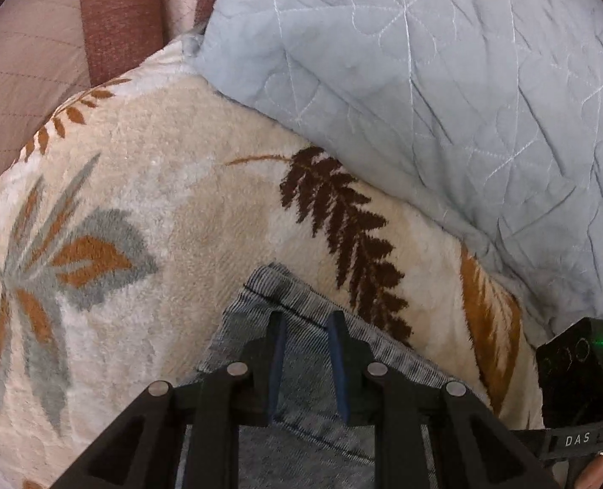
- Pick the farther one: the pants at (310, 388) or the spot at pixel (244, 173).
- the spot at pixel (244, 173)
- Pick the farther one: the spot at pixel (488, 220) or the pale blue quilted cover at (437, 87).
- the spot at pixel (488, 220)
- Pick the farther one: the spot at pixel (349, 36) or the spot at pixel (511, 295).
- the spot at pixel (511, 295)
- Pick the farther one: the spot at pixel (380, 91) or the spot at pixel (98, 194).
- the spot at pixel (380, 91)
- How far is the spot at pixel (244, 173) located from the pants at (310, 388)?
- 13 cm
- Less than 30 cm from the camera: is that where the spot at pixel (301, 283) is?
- yes
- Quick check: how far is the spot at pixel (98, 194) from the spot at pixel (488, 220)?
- 28 cm
